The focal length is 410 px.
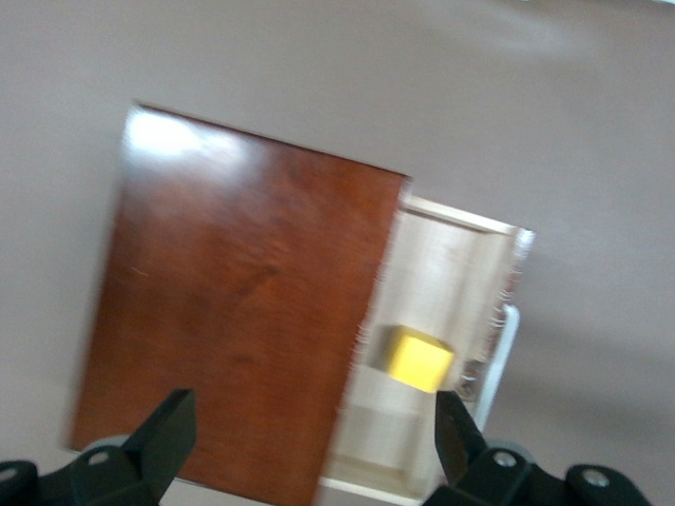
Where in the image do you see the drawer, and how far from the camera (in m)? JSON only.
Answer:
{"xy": [444, 273], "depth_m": 0.460}

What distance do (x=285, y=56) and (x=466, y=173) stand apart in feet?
0.988

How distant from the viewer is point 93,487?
0.092m

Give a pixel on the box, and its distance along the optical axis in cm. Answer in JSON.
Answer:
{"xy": [232, 317], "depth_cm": 38.4}

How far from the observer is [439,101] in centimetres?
56.7

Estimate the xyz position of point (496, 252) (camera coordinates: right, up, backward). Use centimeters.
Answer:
(15.8, 0.5, -41.5)

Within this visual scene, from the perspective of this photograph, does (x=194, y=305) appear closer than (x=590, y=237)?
Yes

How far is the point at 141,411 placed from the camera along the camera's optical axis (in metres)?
0.394

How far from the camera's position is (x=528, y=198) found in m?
0.577

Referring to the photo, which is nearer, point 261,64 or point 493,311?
point 493,311

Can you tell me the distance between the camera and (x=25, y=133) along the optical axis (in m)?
0.582

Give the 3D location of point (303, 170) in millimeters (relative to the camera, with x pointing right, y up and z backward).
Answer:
(-34, 79, -371)

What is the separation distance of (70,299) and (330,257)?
45.7cm

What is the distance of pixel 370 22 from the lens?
1.834ft

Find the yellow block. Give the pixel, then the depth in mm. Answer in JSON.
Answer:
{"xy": [411, 358], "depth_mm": 441}

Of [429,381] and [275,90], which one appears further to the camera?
[275,90]

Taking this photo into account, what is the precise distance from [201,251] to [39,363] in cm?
43.4

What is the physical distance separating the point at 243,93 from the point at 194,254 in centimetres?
29.7

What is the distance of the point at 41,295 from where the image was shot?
60.3cm

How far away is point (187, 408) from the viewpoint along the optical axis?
0.142 metres
